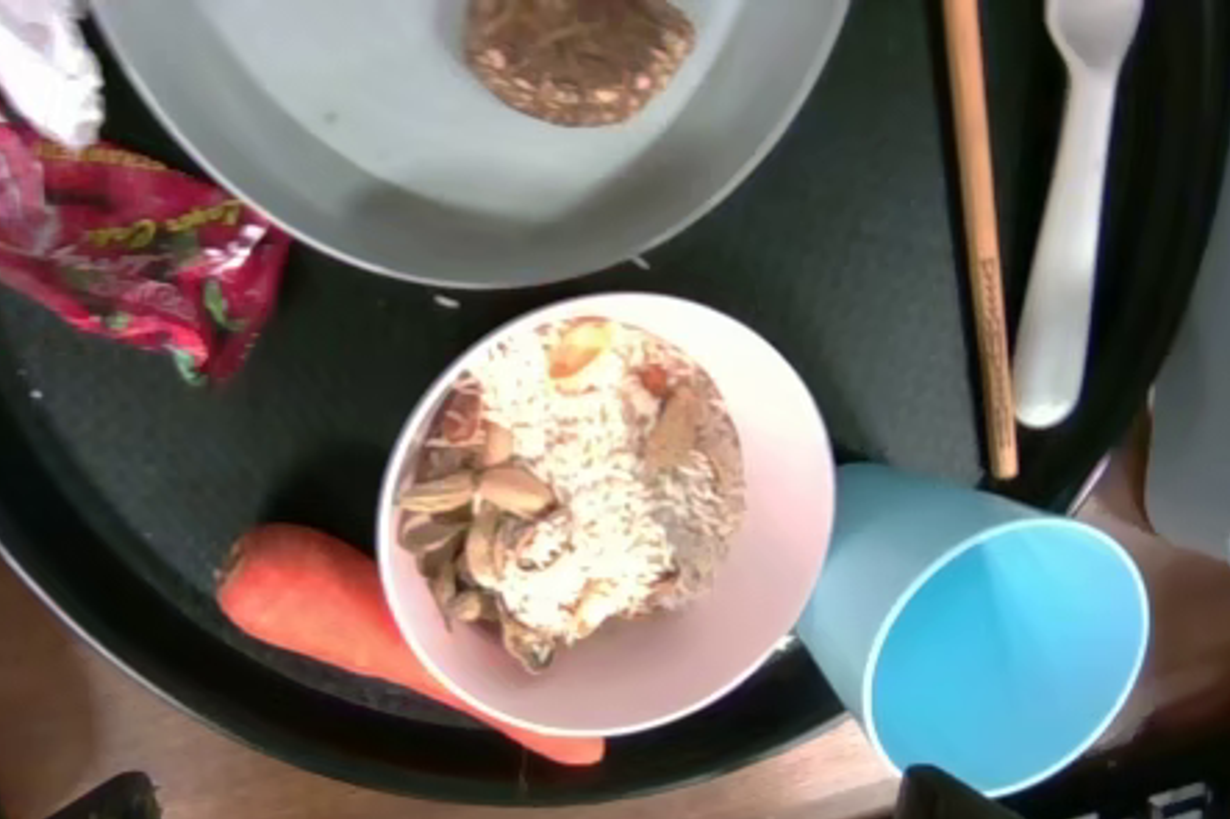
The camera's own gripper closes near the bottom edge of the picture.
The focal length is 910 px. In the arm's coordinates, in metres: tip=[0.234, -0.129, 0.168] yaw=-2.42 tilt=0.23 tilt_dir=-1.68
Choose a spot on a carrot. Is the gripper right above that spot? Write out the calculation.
Carrot: at (301, 592)
Going straight down, the gripper lands at: (435, 451)
Gap right in the image ≈ -0.037 m
Gap up in the image ≈ -0.033 m
Image right, in the arm's axes = (cos(yaw), sin(yaw)) = (cos(-2.42), sin(-2.42)) = (-0.751, -0.661)
Image up, in the arm's axes = (-sin(yaw), cos(yaw)) = (0.661, -0.751)
Move = gap right × image right + gap up × image up = -0.037 × (-0.751, -0.661) + (-0.033) × (0.661, -0.751) = (0.006, 0.049) m
Goal = tip + move = (0.234, -0.129) + (0.006, 0.049) = (0.240, -0.080) m
Length of the move = √(0.006² + 0.049²) = 0.049 m
Lined up (within 0.02 m)? 0.049 ≥ 0.02, so no
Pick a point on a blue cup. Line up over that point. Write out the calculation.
Blue cup: at (973, 628)
Going straight down, the gripper lands at: (435, 451)
Gap right in the image ≈ 0.157 m
Gap up in the image ≈ -0.056 m
Image right, in the arm's axes = (cos(yaw), sin(yaw)) = (cos(-2.42), sin(-2.42)) = (-0.751, -0.661)
Image up, in the arm's axes = (-sin(yaw), cos(yaw)) = (0.661, -0.751)
Move = gap right × image right + gap up × image up = 0.157 × (-0.751, -0.661) + (-0.056) × (0.661, -0.751) = (-0.155, -0.062) m
Goal = tip + move = (0.234, -0.129) + (-0.155, -0.062) = (0.079, -0.191) m
Length of the move = √((-0.155)² + (-0.062)²) = 0.167 m
Already lined up (within 0.02 m)? 0.167 ≥ 0.02, so no
